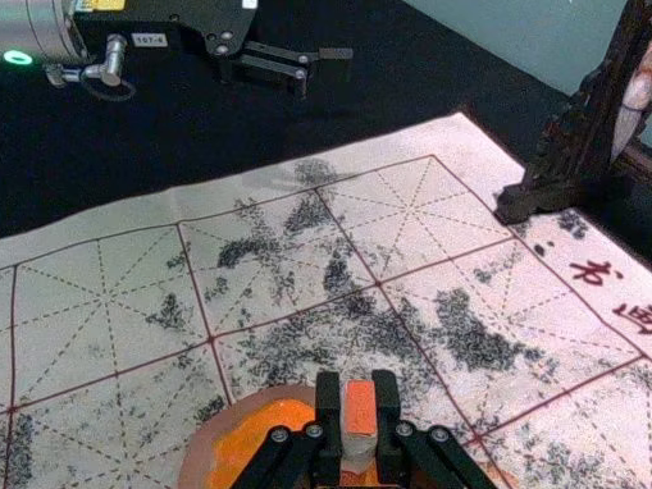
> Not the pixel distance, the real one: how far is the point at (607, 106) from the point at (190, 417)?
~27.4 cm
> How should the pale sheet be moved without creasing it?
Hold it by its edges and lift it slowly, keeping it flat.
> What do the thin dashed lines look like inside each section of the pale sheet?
They cross at the middle of each section, like a star.
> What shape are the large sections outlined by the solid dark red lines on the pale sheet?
They are squares.
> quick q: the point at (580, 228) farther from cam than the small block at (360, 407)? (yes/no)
Yes
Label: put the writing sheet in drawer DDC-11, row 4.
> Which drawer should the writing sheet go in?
It should go in drawer DDC-11.
